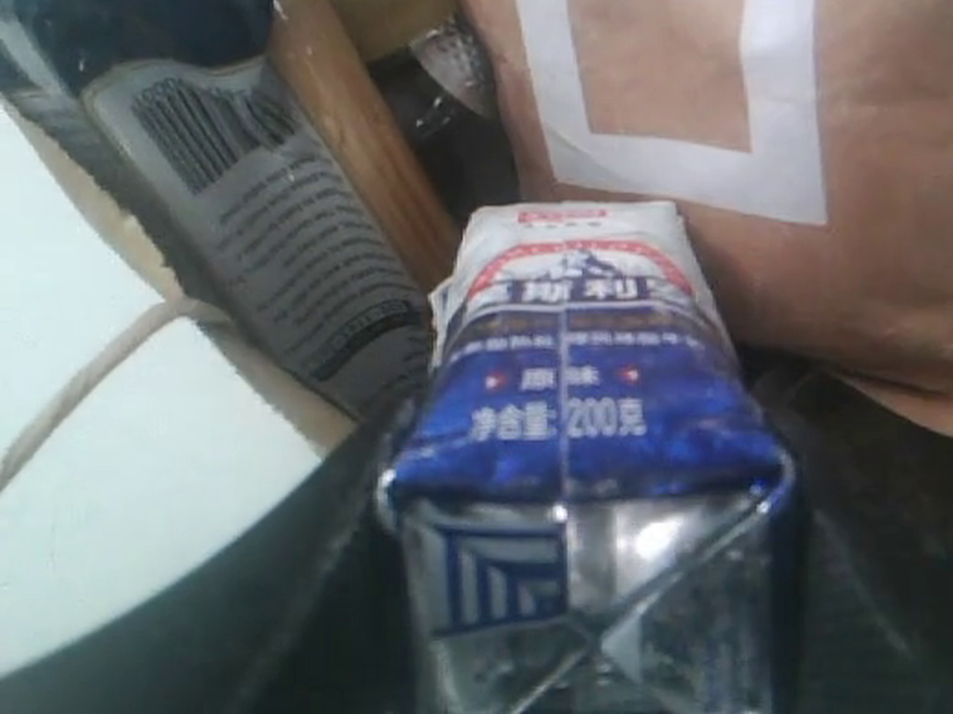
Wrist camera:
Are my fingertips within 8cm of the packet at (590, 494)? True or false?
true
